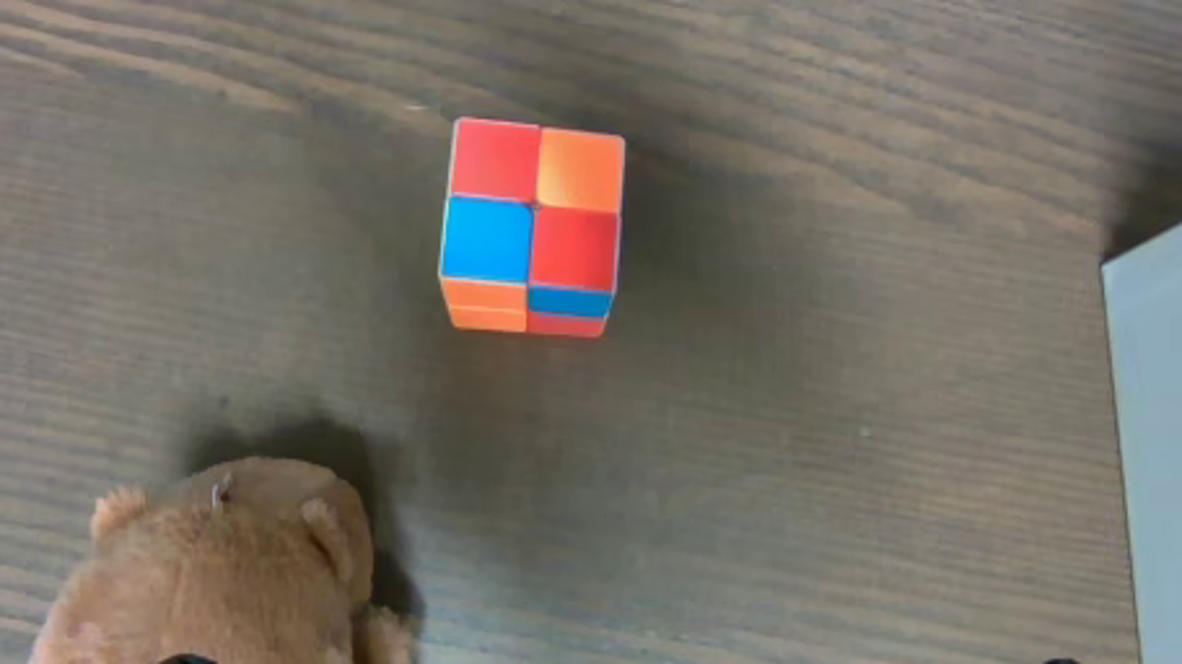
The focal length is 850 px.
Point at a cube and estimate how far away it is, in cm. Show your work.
Pixel: (535, 193)
Endpoints: (443, 221), (618, 236)
Span in pixels = sqrt((618 - 443)^2 + (236 - 221)^2) = 176 px
Actual span: about 4.9 cm
Distance from the camera = focal length * actual span / span in pixels = 850 * 4.9 / 176 = 23.7 cm
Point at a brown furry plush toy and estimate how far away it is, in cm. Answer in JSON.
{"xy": [224, 574], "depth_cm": 18.8}
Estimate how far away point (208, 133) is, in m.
0.28
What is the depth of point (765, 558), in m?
0.28
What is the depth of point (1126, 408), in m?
0.30
